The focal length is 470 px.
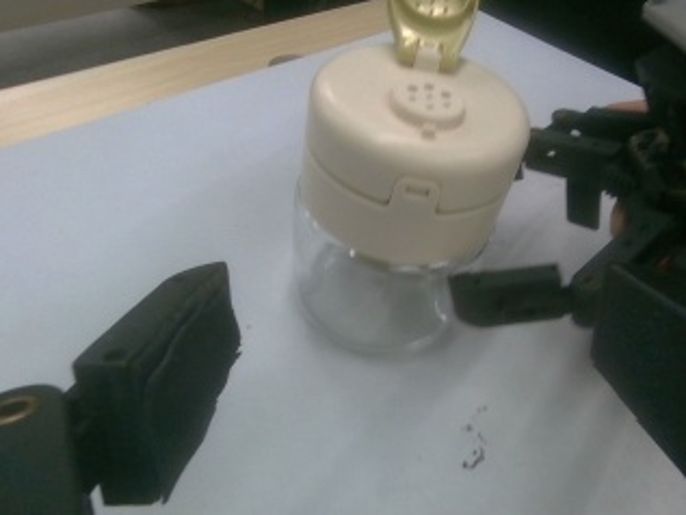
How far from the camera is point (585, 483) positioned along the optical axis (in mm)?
192

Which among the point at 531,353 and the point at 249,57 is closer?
the point at 531,353

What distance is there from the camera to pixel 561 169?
0.214m

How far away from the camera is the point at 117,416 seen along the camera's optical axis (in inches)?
2.55

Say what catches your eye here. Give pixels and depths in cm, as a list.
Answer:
- cream cap (414, 150): 13.9 cm

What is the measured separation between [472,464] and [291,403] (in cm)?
8.1

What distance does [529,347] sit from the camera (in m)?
0.234

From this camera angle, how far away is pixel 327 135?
0.148 m

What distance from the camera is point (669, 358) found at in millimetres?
72

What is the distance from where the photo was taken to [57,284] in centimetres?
22.9

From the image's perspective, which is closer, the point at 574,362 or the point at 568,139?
the point at 568,139

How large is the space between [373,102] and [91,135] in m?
0.234

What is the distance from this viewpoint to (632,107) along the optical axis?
0.689ft

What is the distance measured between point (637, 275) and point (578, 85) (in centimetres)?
43.5

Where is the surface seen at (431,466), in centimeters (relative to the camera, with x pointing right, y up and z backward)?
(3.7, -8.6, -19.1)

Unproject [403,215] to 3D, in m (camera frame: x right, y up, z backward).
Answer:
(0.020, 0.014, -0.150)

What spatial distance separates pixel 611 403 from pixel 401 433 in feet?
0.349

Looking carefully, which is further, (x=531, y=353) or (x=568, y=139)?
(x=531, y=353)
